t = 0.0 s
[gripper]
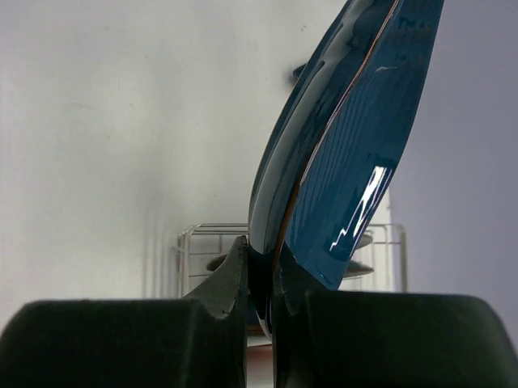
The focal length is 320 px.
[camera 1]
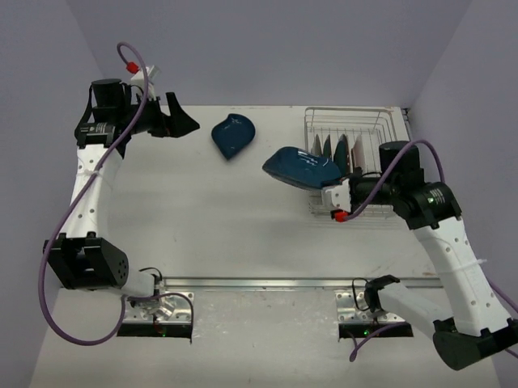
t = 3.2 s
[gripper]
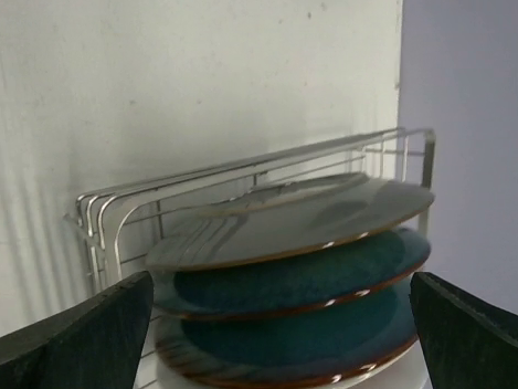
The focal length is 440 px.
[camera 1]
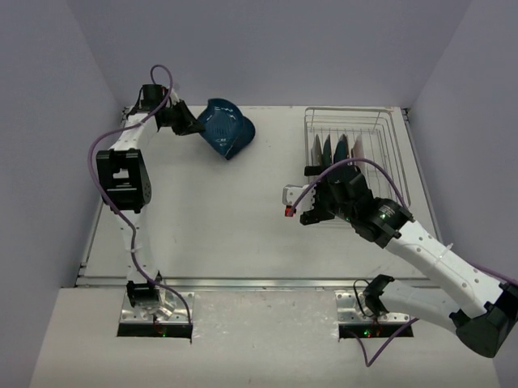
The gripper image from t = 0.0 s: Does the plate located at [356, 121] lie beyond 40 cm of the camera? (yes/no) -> No
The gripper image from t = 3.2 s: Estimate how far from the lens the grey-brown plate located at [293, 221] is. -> Approximately 25.2 cm.
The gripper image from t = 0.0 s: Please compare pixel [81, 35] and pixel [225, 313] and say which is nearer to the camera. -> pixel [225, 313]
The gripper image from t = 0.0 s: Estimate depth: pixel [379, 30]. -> Pixel [379, 30] sits about 9.4 cm away.
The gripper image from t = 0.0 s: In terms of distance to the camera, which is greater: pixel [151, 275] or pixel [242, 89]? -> Pixel [242, 89] is farther.
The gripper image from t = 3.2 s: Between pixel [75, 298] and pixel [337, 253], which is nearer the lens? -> Should be pixel [337, 253].
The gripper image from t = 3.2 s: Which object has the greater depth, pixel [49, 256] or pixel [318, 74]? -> Pixel [318, 74], I'd say.
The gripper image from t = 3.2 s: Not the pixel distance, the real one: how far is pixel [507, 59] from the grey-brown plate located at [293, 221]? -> 44.1 cm or so.
